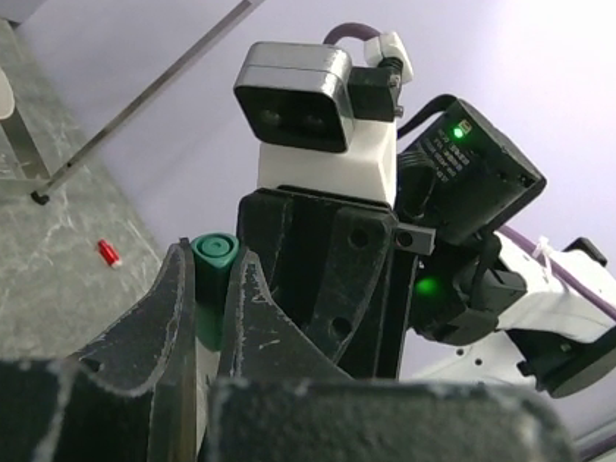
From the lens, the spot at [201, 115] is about 87.7 cm away.
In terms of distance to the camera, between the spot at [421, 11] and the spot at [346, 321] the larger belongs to the spot at [421, 11].
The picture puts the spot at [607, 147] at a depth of 80.7 cm.
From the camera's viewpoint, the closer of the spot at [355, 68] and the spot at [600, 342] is the spot at [355, 68].
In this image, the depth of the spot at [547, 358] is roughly 53.8 cm.
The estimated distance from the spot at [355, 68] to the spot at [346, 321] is 9.3 cm.
